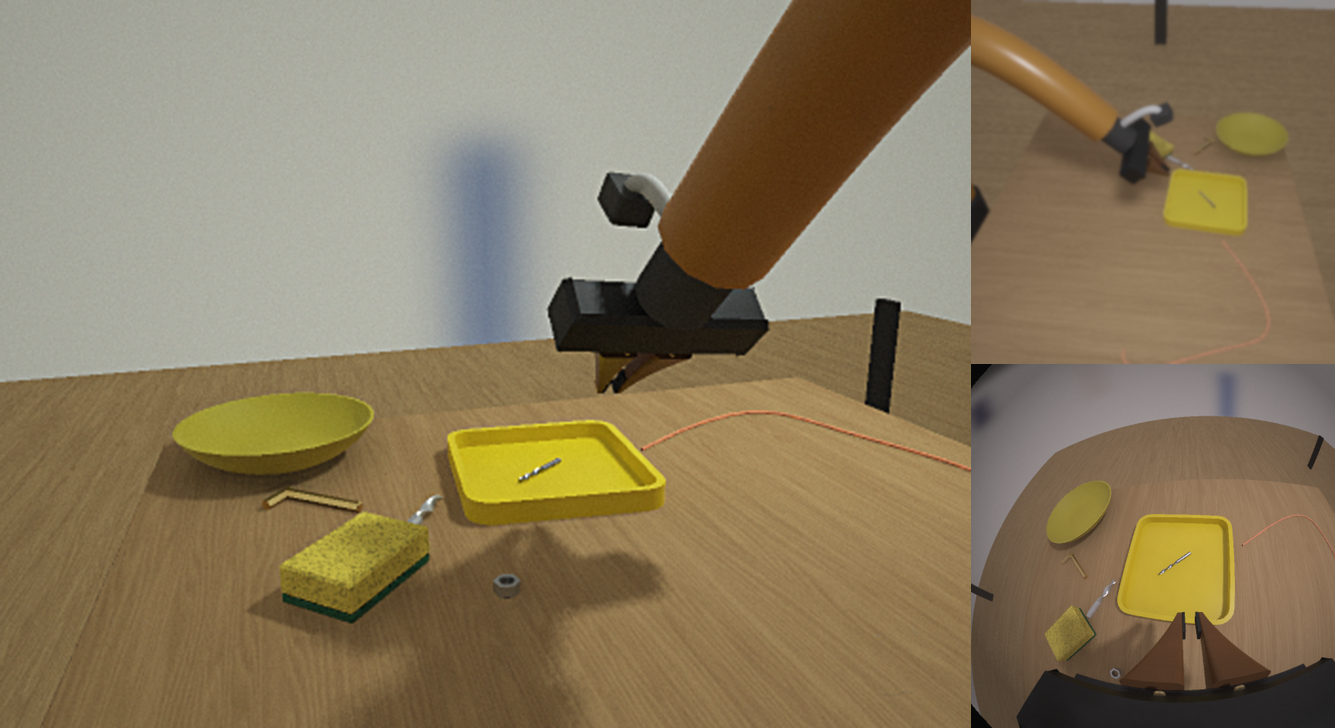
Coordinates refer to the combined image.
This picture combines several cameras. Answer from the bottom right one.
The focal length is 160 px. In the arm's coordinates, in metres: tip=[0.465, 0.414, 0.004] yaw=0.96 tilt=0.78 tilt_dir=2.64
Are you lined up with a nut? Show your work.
Nut: pixel (1114, 675)
Where the gripper would land if it went straight down: (1191, 620)
Error right in the picture ≈ -0.113 m
Error up in the picture ≈ -0.095 m
Picture right, in the arm's axes = (cos(yaw), sin(yaw)) = (cos(0.96), sin(0.96)) = (0.574, 0.819)
Picture up, in the arm's axes = (-sin(yaw), cos(yaw)) = (-0.819, 0.574)
Move = error right × picture right + error up × picture up = -0.113 × (0.574, 0.819) + (-0.095) × (-0.819, 0.574) = (0.013, -0.147) m
Target = tip + move = (0.465, 0.414) + (0.013, -0.147) = (0.478, 0.267) m
Distance to move = √(0.013² + (-0.147)²) = 0.148 m
Lined up (within 0.02 m)? 0.148 ≥ 0.02, so no
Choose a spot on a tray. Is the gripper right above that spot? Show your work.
Tray: pixel (1185, 577)
Where the gripper would land if it went straight down: (1191, 620)
Error right in the picture ≈ -0.008 m
Error up in the picture ≈ 0.067 m
Picture right, in the arm's axes = (cos(yaw), sin(yaw)) = (cos(0.96), sin(0.96)) = (0.574, 0.819)
Picture up, in the arm's axes = (-sin(yaw), cos(yaw)) = (-0.819, 0.574)
Move = error right × picture right + error up × picture up = -0.008 × (0.574, 0.819) + 0.067 × (-0.819, 0.574) = (-0.059, 0.032) m
Target = tip + move = (0.465, 0.414) + (-0.059, 0.032) = (0.406, 0.446) m
Distance to move = √((-0.059)² + 0.032²) = 0.067 m
Lined up (within 0.02 m)? 0.067 ≥ 0.02, so no
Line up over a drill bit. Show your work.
Drill bit: pixel (1176, 562)
Where the gripper would land if it went straight down: (1191, 620)
Error right in the picture ≈ -0.022 m
Error up in the picture ≈ 0.091 m
Picture right, in the arm's axes = (cos(yaw), sin(yaw)) = (cos(0.96), sin(0.96)) = (0.574, 0.819)
Picture up, in the arm's axes = (-sin(yaw), cos(yaw)) = (-0.819, 0.574)
Move = error right × picture right + error up × picture up = -0.022 × (0.574, 0.819) + 0.091 × (-0.819, 0.574) = (-0.087, 0.034) m
Target = tip + move = (0.465, 0.414) + (-0.087, 0.034) = (0.378, 0.448) m
Distance to move = √((-0.087)² + 0.034²) = 0.093 m
Lined up to begin with (within 0.02 m)? 0.093 ≥ 0.02, so no
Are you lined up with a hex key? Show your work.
Hex key: pixel (1075, 563)
Where the gripper would land if it went straight down: (1191, 620)
Error right in the picture ≈ -0.219 m
Error up in the picture ≈ 0.092 m
Picture right, in the arm's axes = (cos(yaw), sin(yaw)) = (cos(0.96), sin(0.96)) = (0.574, 0.819)
Picture up, in the arm's axes = (-sin(yaw), cos(yaw)) = (-0.819, 0.574)
Move = error right × picture right + error up × picture up = -0.219 × (0.574, 0.819) + 0.092 × (-0.819, 0.574) = (-0.201, -0.127) m
Target = tip + move = (0.465, 0.414) + (-0.201, -0.127) = (0.264, 0.287) m
Distance to move = √((-0.201)² + (-0.127)²) = 0.238 m
Lined up (within 0.02 m)? 0.238 ≥ 0.02, so no
